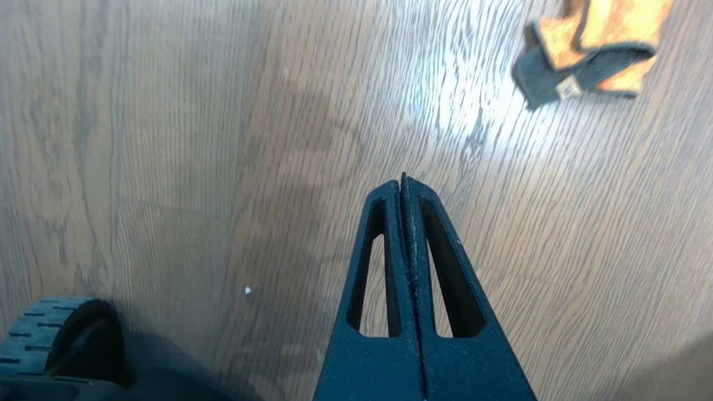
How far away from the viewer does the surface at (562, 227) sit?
49.1 cm
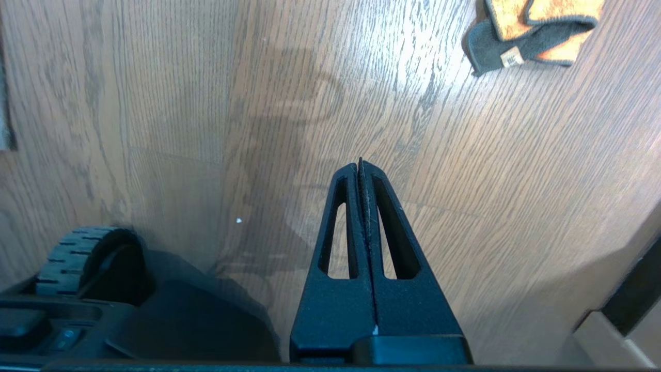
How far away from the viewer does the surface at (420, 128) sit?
43.0 cm
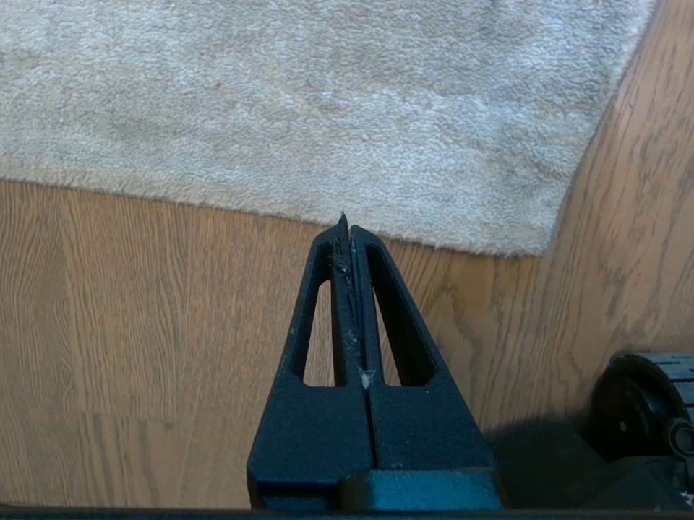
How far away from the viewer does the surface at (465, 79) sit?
40.9 cm
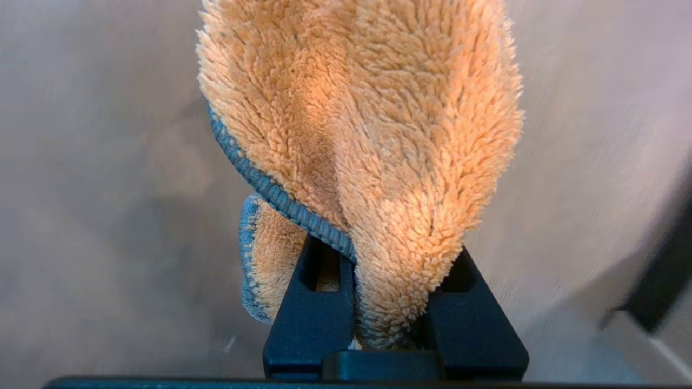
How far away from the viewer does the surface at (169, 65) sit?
28.7 cm
